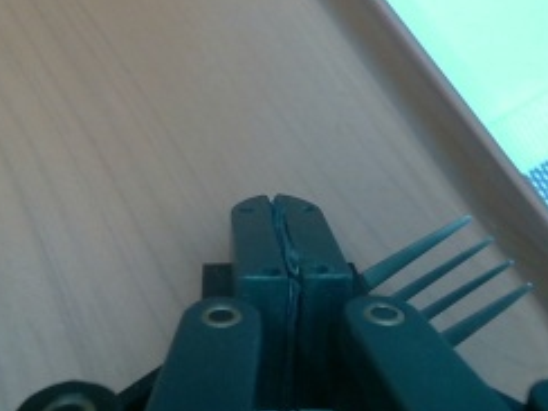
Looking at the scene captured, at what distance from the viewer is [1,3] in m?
0.126

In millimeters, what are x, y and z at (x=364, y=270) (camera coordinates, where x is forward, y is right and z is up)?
(118, 21, -15)

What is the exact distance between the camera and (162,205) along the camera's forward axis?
0.116m

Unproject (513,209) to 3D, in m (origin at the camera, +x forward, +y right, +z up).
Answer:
(0.119, 0.055, -0.001)

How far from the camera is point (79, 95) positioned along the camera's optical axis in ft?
0.398

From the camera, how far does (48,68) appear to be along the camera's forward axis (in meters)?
0.122

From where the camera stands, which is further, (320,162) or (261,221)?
(320,162)

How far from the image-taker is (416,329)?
6.8 cm

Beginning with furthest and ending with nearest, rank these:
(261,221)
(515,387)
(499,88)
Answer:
1. (499,88)
2. (515,387)
3. (261,221)

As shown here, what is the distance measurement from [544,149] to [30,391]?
0.141 metres

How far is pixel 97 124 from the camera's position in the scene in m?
0.120

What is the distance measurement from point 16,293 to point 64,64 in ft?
0.197

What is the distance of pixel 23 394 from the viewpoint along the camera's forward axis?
10.0cm

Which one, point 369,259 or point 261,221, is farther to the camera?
point 369,259

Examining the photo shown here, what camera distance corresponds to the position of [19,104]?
0.119 meters

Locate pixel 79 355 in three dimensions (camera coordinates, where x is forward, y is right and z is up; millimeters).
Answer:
(104, -43, -33)

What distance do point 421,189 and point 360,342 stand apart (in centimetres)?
6.9

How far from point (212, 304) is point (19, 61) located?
0.302 ft

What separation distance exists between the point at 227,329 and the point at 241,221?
28mm

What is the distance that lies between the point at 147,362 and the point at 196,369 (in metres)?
0.053

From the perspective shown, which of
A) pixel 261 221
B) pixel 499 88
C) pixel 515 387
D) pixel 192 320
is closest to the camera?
pixel 192 320

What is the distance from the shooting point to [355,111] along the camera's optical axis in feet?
0.427

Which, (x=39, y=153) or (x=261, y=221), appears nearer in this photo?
(x=261, y=221)
